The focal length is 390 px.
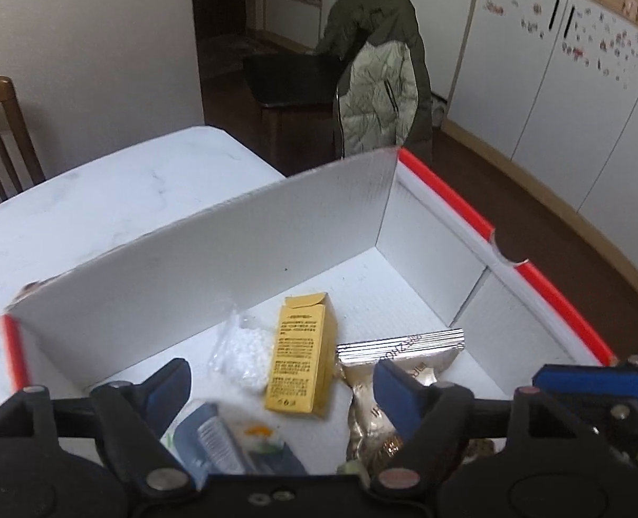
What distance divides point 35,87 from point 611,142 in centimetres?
196.8

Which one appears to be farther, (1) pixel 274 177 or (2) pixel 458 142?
(2) pixel 458 142

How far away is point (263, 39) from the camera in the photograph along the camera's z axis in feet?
8.510

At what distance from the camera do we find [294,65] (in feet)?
4.332

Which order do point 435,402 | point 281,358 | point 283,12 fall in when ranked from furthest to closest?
point 283,12 > point 281,358 > point 435,402

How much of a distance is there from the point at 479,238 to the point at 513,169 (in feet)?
5.567

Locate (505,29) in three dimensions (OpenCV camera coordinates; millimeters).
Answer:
(815, -976, 1332)

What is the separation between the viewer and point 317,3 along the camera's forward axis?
207.9 cm

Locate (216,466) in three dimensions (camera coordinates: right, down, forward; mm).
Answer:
(-51, 107, 179)

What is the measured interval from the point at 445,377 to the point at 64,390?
0.875 feet

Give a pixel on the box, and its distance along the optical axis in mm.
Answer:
(240, 251), 251 mm

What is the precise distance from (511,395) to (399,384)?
19.7cm

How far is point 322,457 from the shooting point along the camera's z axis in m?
0.232

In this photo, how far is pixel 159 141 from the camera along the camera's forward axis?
43.7 centimetres

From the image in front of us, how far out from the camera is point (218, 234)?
0.230 metres

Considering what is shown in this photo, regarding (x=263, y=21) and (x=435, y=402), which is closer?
(x=435, y=402)

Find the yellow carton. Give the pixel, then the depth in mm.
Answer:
(301, 358), 234 mm

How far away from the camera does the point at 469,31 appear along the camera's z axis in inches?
58.05

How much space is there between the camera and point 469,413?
3.50 inches
